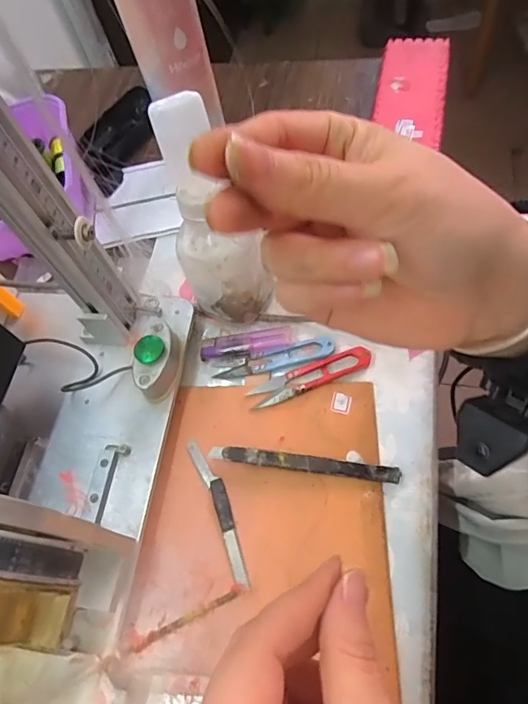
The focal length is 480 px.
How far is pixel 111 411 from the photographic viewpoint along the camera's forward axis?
378mm

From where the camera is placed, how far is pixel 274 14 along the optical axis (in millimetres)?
1633

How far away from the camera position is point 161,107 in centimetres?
29.2

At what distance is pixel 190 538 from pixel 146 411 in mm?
100

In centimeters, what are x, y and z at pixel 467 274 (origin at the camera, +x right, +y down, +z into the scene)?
(7.3, -2.8, 17.2)

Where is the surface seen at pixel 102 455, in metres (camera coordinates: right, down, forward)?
(-0.120, 0.076, 0.353)

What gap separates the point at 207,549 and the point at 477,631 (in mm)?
296

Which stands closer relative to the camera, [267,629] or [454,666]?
[267,629]

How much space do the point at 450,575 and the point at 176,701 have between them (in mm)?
302

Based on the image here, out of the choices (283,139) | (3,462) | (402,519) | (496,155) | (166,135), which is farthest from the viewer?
(496,155)

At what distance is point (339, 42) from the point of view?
164.5cm

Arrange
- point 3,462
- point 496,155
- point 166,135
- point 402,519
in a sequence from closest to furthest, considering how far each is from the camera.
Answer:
1. point 166,135
2. point 402,519
3. point 3,462
4. point 496,155

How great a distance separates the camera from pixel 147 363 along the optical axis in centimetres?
35.5

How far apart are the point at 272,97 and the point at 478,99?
1.17 metres

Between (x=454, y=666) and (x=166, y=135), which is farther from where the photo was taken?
(x=454, y=666)

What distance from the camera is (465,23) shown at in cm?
161.9

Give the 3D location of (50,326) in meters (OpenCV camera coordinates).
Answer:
(-0.199, -0.024, 0.445)

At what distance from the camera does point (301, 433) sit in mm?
365

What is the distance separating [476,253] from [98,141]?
20.32 inches

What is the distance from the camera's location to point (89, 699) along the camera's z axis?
285 mm

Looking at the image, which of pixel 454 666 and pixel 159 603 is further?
pixel 454 666

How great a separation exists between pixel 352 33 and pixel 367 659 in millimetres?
1902

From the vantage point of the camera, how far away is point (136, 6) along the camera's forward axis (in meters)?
0.38
